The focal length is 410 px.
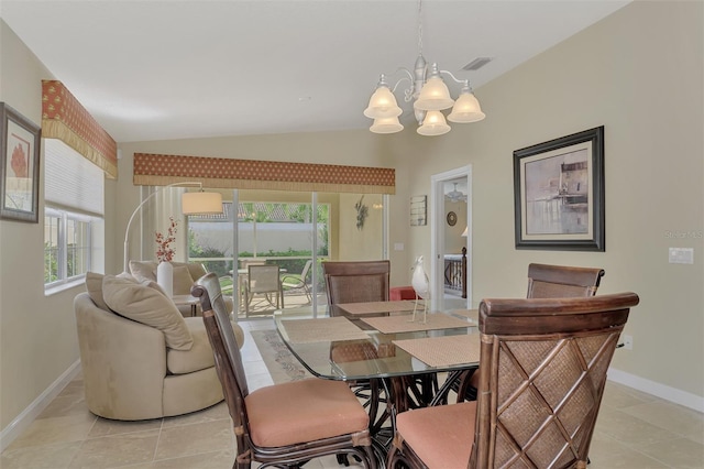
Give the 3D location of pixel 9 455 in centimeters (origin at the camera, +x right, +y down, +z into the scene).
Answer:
(-184, 119, 221)

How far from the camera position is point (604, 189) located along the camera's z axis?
3354 mm

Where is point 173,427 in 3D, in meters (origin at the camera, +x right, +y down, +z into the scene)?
(-1.11, 1.20, 2.55)

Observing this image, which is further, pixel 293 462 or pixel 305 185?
pixel 305 185

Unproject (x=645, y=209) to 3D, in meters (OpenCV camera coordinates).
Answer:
(2.18, -0.18, 3.06)

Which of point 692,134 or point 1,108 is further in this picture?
point 692,134

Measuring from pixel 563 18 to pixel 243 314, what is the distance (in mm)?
5095

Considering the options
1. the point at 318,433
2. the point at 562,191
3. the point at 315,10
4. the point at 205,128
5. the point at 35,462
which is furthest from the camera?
the point at 205,128

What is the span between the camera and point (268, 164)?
595 centimetres

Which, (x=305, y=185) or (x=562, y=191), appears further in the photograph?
(x=305, y=185)

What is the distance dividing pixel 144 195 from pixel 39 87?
2.74 metres

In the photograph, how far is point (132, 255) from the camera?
5383 millimetres

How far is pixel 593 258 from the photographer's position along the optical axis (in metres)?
3.47

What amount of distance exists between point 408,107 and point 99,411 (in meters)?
4.84

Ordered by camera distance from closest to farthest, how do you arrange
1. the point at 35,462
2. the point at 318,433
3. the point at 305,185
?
the point at 318,433 < the point at 35,462 < the point at 305,185

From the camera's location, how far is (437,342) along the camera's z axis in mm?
1755

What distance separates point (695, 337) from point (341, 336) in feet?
8.30

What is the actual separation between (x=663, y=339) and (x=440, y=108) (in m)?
2.41

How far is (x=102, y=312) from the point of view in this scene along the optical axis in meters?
2.64

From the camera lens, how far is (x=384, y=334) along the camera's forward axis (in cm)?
192

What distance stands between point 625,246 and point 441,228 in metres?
2.87

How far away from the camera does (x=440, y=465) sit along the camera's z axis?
4.07 feet

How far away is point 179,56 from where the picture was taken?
9.87 ft
